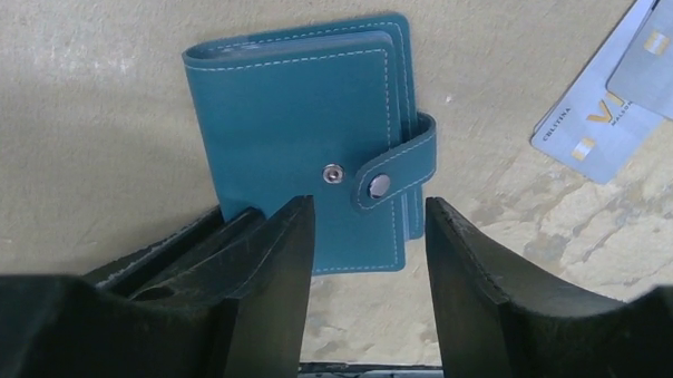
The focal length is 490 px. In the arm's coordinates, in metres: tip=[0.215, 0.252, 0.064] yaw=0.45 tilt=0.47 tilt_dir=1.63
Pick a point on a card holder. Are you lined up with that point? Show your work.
Card holder: at (317, 131)
Spot straight below the gripper: (351, 157)
Error right in the picture ~ -0.012 m
Error up in the picture ~ 0.011 m
Picture right, in the arm's axes = (cos(yaw), sin(yaw)) = (cos(0.45), sin(0.45)) = (0.900, 0.435)
Picture up, in the arm's axes = (-sin(yaw), cos(yaw)) = (-0.435, 0.900)
Move = error right * picture right + error up * picture up = -0.012 * (0.900, 0.435) + 0.011 * (-0.435, 0.900) = (-0.016, 0.005) m
New position = tip + move = (0.215, 0.252) + (-0.016, 0.005) = (0.199, 0.257) m
Distance to move = sqrt((-0.016)**2 + 0.005**2) = 0.017 m
Lined up (within 0.02 m)? 0.017 < 0.02, so yes
